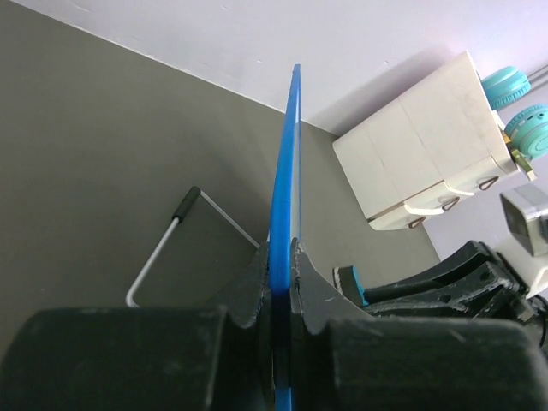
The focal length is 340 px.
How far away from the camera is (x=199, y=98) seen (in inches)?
17.06

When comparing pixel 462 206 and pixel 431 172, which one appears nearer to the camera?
pixel 431 172

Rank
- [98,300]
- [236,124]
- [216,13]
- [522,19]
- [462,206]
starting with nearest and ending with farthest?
1. [98,300]
2. [216,13]
3. [236,124]
4. [522,19]
5. [462,206]

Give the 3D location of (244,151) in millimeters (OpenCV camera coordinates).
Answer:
(-46, -73, 453)

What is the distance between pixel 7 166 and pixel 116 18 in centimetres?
20.5

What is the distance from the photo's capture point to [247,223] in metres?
0.390

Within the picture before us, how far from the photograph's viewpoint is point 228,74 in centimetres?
47.1

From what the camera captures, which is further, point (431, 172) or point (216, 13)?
point (431, 172)

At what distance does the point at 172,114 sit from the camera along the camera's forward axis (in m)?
0.384

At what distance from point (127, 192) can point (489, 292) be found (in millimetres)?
303

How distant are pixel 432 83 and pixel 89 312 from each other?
0.647m

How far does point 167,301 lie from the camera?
0.900 feet

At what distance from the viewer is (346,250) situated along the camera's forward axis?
1.734ft

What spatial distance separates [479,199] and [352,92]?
481 millimetres

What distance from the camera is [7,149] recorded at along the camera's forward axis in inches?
9.41

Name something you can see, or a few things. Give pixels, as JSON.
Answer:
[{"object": "bent white wire leg", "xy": [157, 253]}]

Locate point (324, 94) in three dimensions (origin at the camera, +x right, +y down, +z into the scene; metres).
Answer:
(0.081, -0.197, 0.589)

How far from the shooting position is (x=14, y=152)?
0.241 meters
